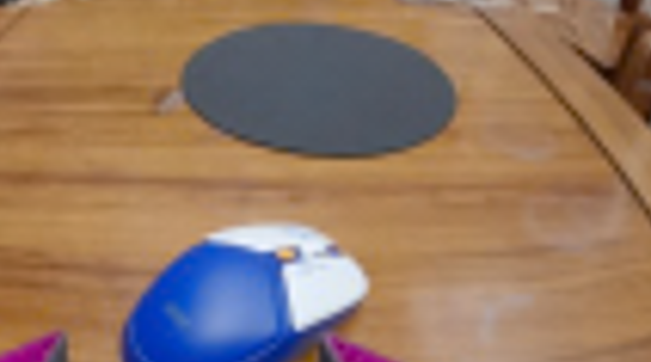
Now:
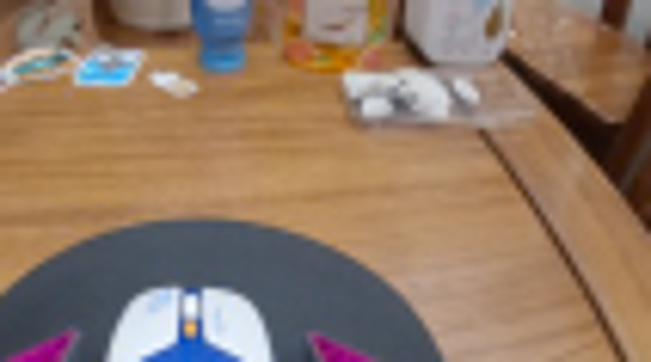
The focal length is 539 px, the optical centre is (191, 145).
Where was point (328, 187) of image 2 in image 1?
[382, 19]
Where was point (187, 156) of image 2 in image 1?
[301, 5]
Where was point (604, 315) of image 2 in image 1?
[545, 78]
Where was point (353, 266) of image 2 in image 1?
[395, 41]
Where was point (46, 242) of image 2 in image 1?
[227, 29]
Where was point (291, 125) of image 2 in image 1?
out of view
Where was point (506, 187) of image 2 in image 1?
[487, 30]
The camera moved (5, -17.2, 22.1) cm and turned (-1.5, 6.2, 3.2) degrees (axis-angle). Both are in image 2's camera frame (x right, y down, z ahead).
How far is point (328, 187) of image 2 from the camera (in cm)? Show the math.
In image 1: (382, 19)
Lens distortion: too large to triangulate
Depth ≈ 29.8 cm
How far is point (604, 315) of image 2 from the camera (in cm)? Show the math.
In image 1: (545, 78)
Lens distortion: too large to triangulate
Depth ≈ 20.0 cm
